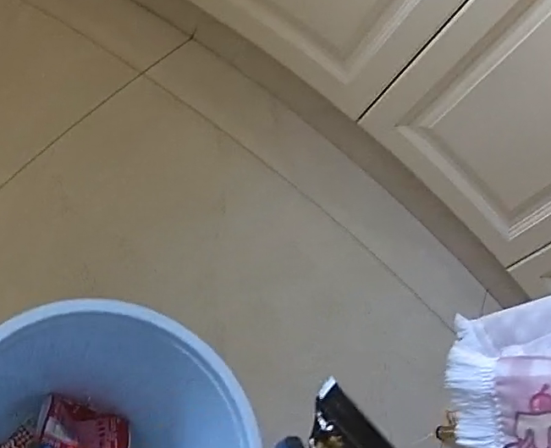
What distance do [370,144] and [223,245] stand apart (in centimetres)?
37.3

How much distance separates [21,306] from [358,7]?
2.215 ft

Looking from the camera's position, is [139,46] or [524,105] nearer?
[524,105]

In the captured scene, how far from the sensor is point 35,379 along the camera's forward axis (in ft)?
1.38

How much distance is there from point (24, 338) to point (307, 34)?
0.71 meters

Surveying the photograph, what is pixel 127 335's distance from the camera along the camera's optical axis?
0.39m

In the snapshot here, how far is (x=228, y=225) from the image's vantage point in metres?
0.79

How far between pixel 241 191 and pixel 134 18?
43.0 cm

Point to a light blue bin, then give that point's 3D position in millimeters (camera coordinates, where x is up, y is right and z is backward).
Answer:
(209,400), at (-140, -51, -398)

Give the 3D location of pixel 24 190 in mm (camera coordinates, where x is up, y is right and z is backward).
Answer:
(54, -336, -654)

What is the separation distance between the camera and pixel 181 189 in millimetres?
779

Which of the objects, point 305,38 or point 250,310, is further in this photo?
point 305,38

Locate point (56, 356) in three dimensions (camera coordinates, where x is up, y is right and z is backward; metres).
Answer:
(-0.110, -0.183, -0.400)

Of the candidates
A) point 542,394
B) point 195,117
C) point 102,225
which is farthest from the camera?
point 195,117

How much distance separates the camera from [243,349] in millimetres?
692

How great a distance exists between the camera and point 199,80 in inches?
36.53

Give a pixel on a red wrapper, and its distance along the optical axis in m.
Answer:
[86,434], 0.485 m

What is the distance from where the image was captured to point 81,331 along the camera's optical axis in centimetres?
37.9

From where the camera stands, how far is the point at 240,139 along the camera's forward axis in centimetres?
89.5
